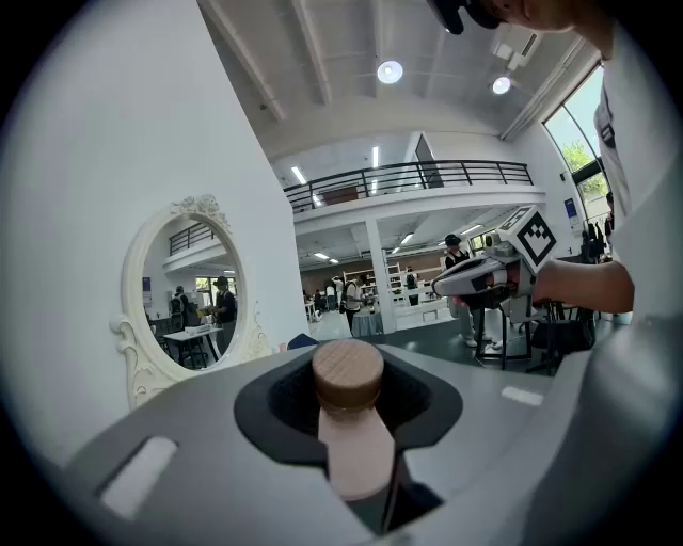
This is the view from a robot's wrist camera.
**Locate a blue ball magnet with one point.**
Blue ball magnet not visible

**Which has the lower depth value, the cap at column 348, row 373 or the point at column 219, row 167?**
The cap at column 348, row 373

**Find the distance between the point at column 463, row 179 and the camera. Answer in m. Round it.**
About 3.1 metres

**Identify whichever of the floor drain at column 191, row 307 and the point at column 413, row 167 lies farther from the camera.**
Not visible

